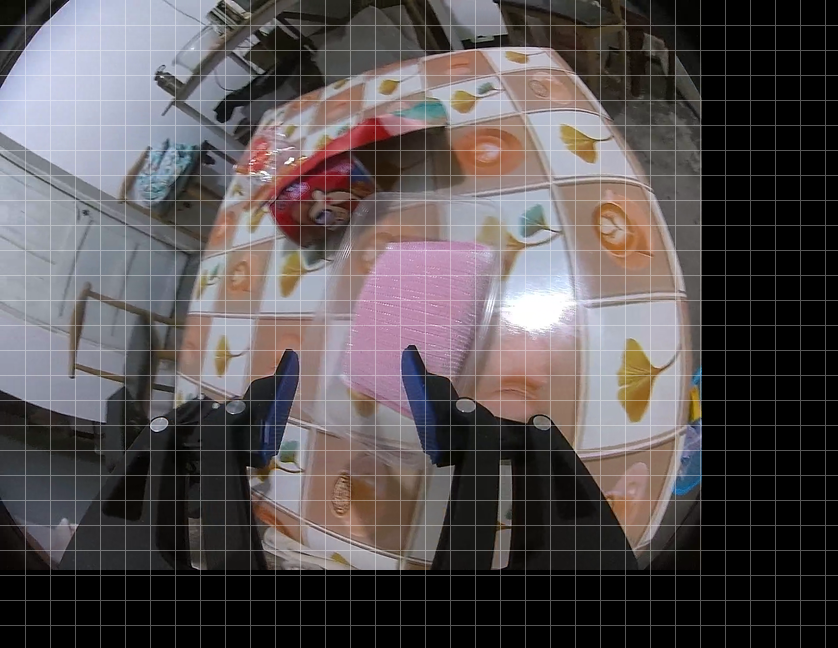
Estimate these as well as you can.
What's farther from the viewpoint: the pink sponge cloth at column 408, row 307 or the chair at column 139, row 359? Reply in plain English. Looks like the chair.
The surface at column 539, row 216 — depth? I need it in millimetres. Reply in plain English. It's 158 mm away.
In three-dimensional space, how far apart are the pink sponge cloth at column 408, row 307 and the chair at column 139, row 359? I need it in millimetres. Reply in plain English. It's about 960 mm.
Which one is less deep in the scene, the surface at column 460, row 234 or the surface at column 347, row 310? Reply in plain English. The closer one is the surface at column 460, row 234.
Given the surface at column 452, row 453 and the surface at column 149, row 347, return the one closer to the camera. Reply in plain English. The surface at column 452, row 453 is nearer the lens.
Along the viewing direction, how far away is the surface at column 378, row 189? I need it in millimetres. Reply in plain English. Its depth is about 218 mm.
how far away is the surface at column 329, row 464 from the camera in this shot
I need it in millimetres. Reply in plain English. 186 mm from the camera.
